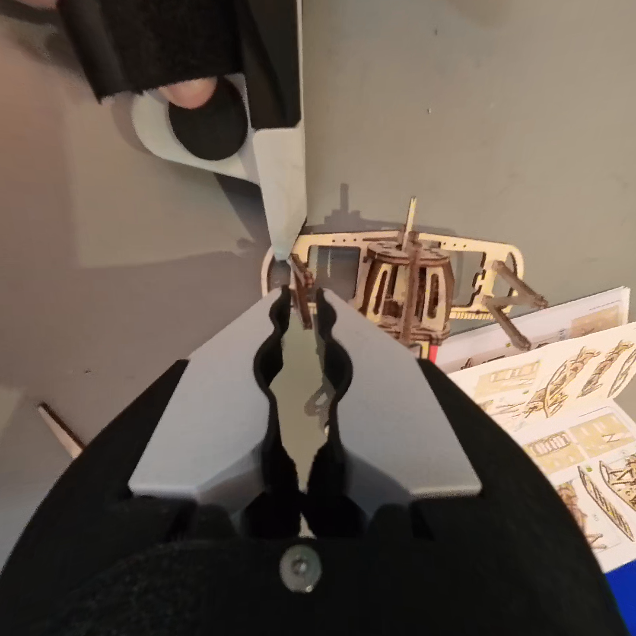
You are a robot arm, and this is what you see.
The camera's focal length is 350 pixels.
How much more remote from the camera is the table at <520, 93> than the model at <403, 277> in cm?
3.2
If you measured straight from the spot at pixel <599, 198> to the strut at <303, 295> with a ruler, what would you get in cm?
20.4
camera to the spot at pixel <511, 201> distance pls
I need it in cm.
20.7
Does the strut at <303, 295> fall at a range of less than 7 centimetres from the camera? Yes or no?
no
Does the gap between the lens and the spot at pixel <311, 485> exceed 27 centimetres? Yes or no?
no
What distance is the spot at pixel <380, 185> from the camera at in cm?
18.3
Along the viewing direction, how far away is the spot at pixel <208, 255> in cm?
16.7
